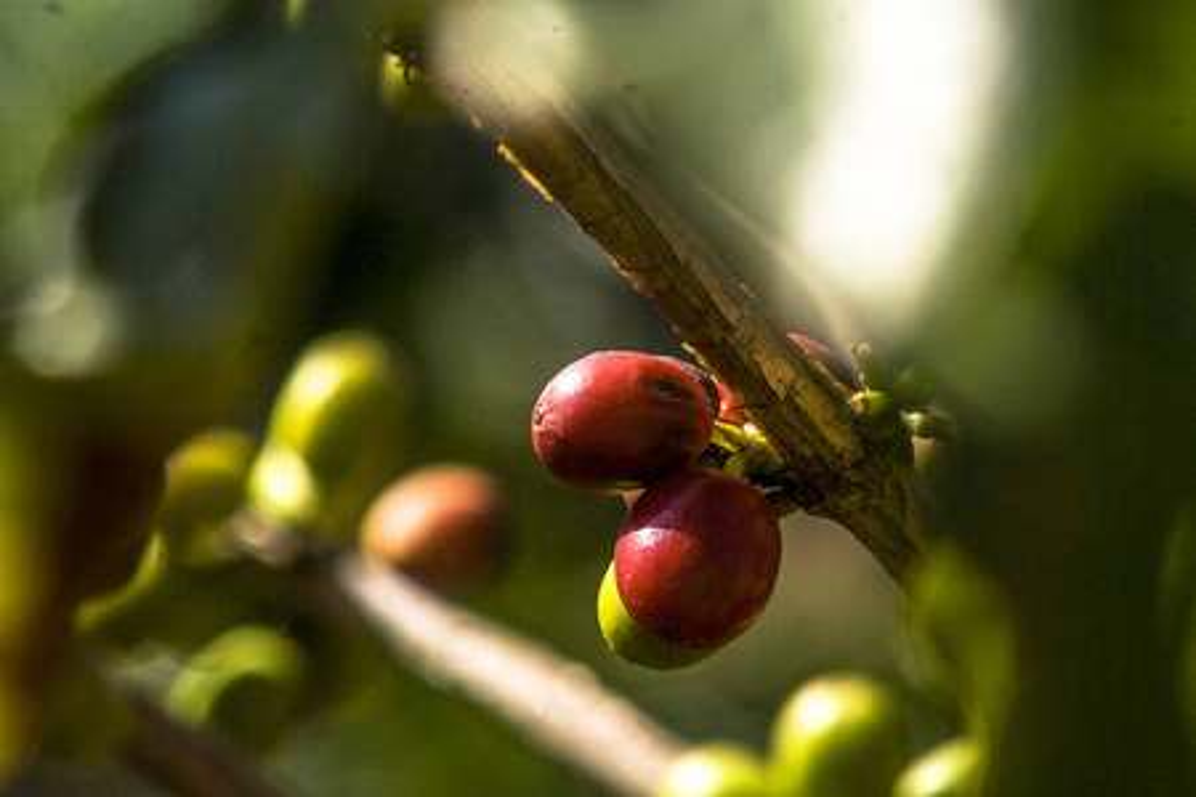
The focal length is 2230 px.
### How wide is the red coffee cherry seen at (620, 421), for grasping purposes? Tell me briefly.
About 0.4 in across.

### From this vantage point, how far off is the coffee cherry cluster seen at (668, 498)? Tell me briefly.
7.2 in from the camera.

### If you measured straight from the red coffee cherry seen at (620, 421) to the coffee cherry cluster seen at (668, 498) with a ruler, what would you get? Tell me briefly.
Approximately 0.3 in.

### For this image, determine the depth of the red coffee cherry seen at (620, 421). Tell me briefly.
Estimated at 7.2 in.

